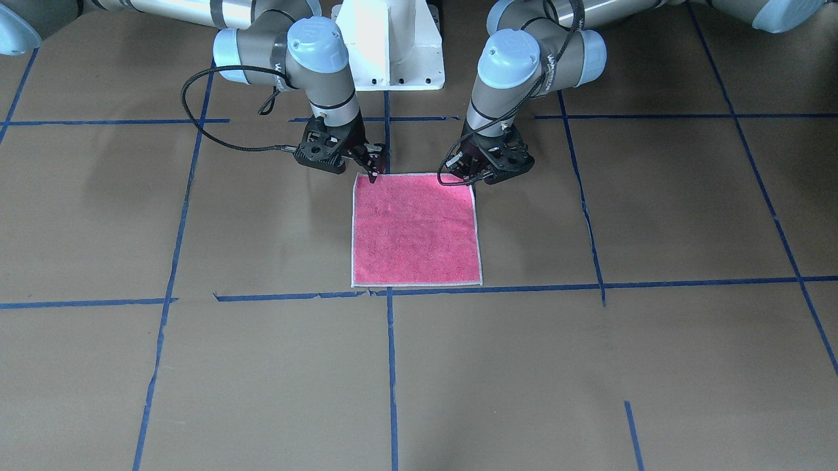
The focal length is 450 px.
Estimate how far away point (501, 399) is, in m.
0.764
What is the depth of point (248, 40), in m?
0.639
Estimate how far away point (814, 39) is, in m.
1.155
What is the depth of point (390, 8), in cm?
91.0
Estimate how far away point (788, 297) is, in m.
0.866
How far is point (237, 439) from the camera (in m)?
0.724
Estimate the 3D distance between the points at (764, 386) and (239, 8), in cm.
109.3
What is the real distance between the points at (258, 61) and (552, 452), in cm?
75.1
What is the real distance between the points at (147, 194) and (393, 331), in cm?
56.1
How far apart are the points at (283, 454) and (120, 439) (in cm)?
25.9
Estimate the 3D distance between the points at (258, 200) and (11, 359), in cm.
47.9
